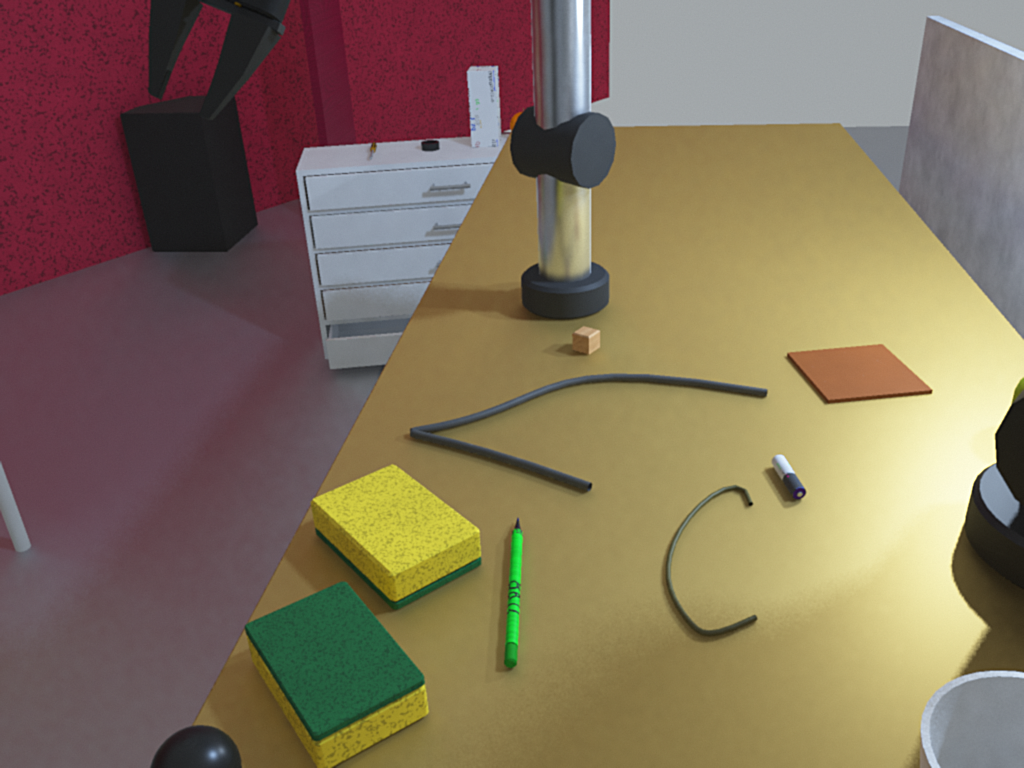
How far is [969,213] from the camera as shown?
135.3 centimetres

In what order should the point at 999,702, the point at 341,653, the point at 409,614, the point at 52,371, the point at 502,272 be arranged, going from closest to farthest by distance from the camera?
the point at 999,702 < the point at 341,653 < the point at 409,614 < the point at 502,272 < the point at 52,371

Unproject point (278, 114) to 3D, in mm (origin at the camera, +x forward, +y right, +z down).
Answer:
(3729, -952, -1099)

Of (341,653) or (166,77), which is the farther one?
(166,77)

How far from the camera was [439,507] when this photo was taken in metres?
0.615

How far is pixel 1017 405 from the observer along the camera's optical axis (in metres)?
0.530

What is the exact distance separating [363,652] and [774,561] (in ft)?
0.893

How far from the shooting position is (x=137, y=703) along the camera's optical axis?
1.455 metres

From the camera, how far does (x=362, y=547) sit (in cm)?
58.1

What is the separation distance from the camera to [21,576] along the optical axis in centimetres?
174.9

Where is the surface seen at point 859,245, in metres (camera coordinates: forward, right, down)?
(1.104, 0.420, -0.167)

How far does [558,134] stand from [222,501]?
53.17 inches

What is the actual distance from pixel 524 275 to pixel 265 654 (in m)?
0.556

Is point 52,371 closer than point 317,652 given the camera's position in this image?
No

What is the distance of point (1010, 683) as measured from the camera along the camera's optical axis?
15.01 inches

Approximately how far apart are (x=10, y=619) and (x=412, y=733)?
1.454 metres

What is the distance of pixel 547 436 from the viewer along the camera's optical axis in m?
0.746
